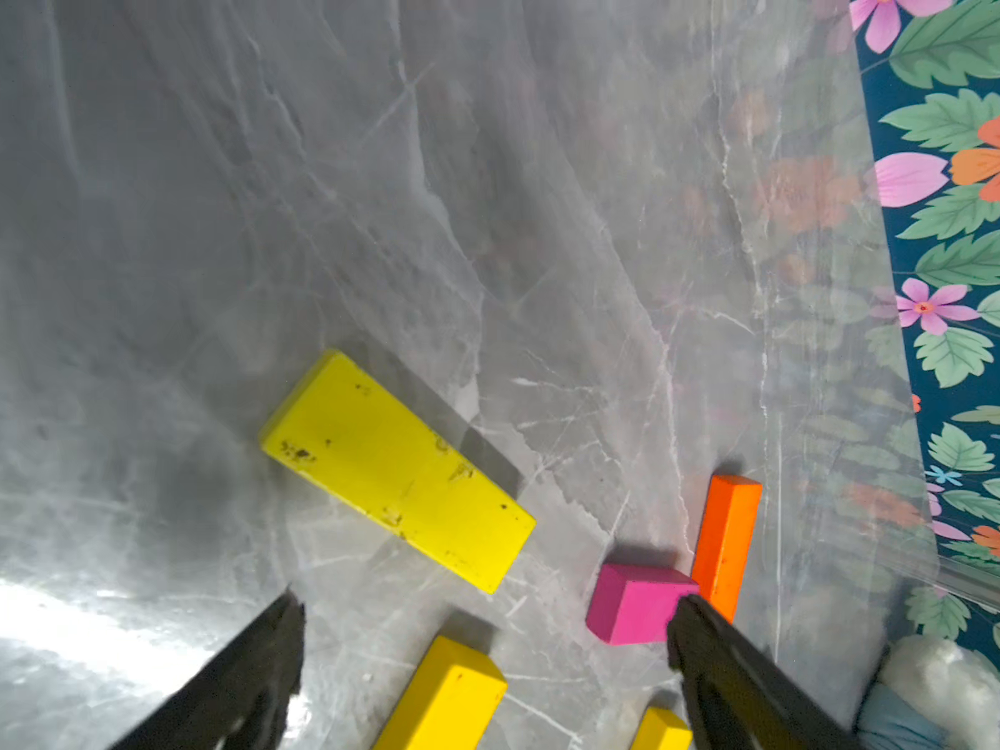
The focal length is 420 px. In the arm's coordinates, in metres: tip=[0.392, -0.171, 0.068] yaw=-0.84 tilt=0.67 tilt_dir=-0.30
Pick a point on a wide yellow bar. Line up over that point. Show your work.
Wide yellow bar: at (339, 433)
Going straight down, the gripper lands at: (426, 540)
Gap right in the picture ~ -0.023 m
Gap up in the picture ~ 0.034 m
Picture right, in the arm's axes = (cos(yaw), sin(yaw)) = (cos(-0.84), sin(-0.84)) = (0.667, -0.745)
Picture up, in the arm's axes = (-sin(yaw), cos(yaw)) = (0.745, 0.667)
Move = gap right * picture right + gap up * picture up = -0.023 * (0.667, -0.745) + 0.034 * (0.745, 0.667) = (0.010, 0.040) m
New position = tip + move = (0.392, -0.171) + (0.010, 0.040) = (0.402, -0.131) m
Length of the move = sqrt(0.010**2 + 0.040**2) = 0.041 m
Lined up already (within 0.02 m)? 0.041 >= 0.02, so no
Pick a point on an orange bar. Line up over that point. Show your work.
Orange bar: at (731, 506)
Going straight down, the gripper lands at: (426, 540)
Gap right in the picture ~ 0.173 m
Gap up in the picture ~ -0.033 m (measured in the arm's xy plane; from this camera angle, the point appears above the landing spot)
Picture right, in the arm's axes = (cos(yaw), sin(yaw)) = (cos(-0.84), sin(-0.84)) = (0.667, -0.745)
Picture up, in the arm's axes = (-sin(yaw), cos(yaw)) = (0.745, 0.667)
Move = gap right * picture right + gap up * picture up = 0.173 * (0.667, -0.745) + (-0.033) * (0.745, 0.667) = (0.091, -0.151) m
New position = tip + move = (0.392, -0.171) + (0.091, -0.151) = (0.483, -0.322) m
Length of the move = sqrt(0.091**2 + (-0.151)**2) = 0.176 m
Lined up already (within 0.02 m)? 0.176 >= 0.02, so no
